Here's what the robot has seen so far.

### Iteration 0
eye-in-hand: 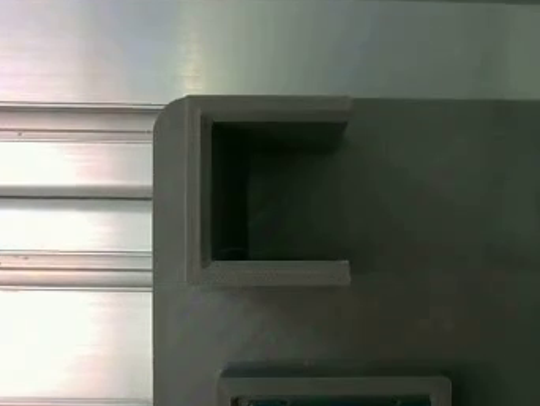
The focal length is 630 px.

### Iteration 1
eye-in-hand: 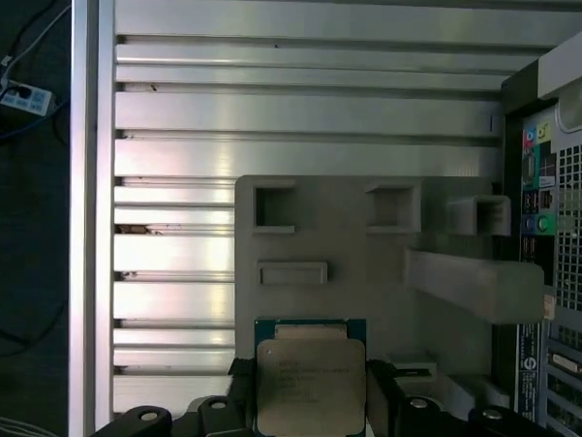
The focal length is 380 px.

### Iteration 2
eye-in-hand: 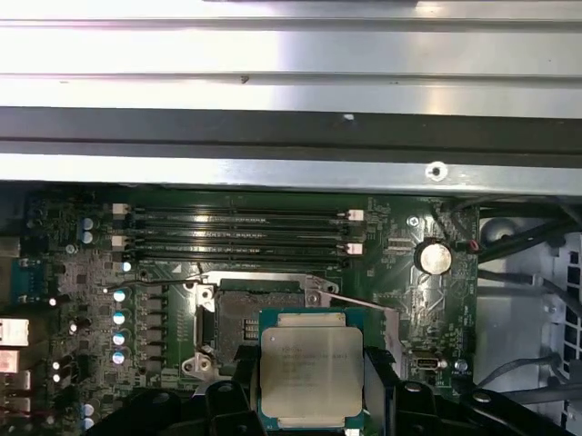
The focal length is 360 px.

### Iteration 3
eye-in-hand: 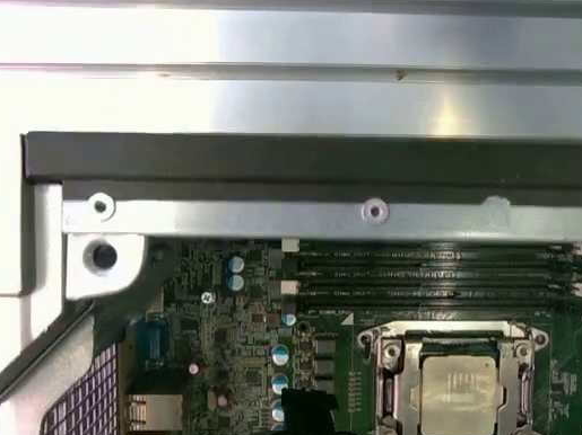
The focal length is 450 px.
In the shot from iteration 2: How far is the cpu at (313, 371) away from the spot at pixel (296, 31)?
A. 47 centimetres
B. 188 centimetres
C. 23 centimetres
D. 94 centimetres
C.
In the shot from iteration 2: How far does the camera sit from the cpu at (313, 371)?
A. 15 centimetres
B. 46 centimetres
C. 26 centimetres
A.

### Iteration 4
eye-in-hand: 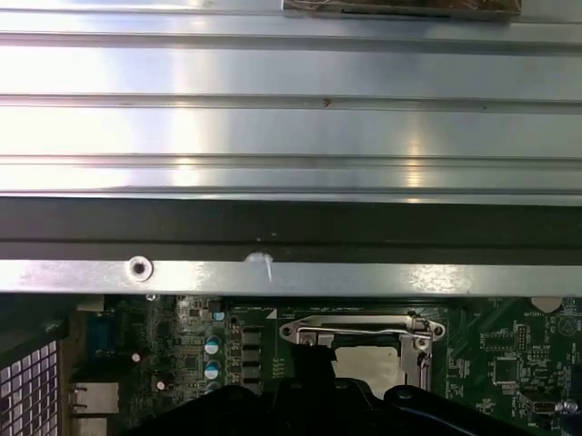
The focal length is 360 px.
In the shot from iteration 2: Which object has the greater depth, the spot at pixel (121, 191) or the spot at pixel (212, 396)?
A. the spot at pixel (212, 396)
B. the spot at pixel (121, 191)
B.
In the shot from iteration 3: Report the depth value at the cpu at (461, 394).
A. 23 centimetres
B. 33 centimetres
A.
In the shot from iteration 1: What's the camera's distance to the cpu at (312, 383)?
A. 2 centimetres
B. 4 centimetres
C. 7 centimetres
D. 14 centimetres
D.
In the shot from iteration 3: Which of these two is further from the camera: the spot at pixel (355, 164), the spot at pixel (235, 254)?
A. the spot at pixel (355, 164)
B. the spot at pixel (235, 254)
B.
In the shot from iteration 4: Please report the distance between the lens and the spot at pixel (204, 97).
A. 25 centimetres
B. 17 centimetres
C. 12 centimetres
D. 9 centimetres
A.
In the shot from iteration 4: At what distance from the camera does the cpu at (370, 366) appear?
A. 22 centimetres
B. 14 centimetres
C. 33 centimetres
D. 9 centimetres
A.
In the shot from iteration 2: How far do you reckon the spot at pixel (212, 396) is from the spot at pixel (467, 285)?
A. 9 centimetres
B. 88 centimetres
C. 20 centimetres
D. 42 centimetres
C.
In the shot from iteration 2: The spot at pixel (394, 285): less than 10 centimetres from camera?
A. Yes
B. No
B.
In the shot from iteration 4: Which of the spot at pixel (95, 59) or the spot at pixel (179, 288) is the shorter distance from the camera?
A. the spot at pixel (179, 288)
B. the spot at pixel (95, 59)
A.
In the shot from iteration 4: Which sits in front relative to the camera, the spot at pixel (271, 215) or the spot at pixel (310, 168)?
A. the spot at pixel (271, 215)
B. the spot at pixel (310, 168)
A.
